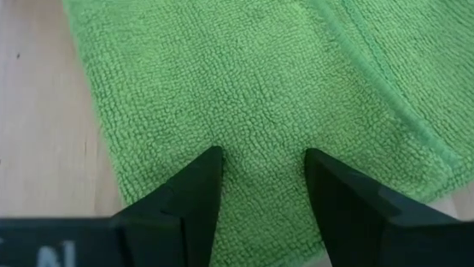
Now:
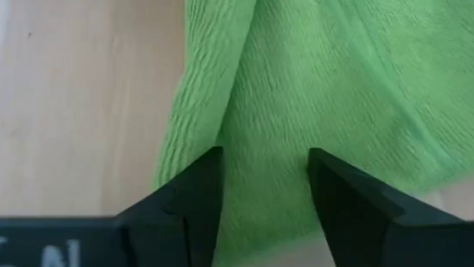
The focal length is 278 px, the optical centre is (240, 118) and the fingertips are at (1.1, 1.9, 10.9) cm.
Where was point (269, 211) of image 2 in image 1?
[271, 229]
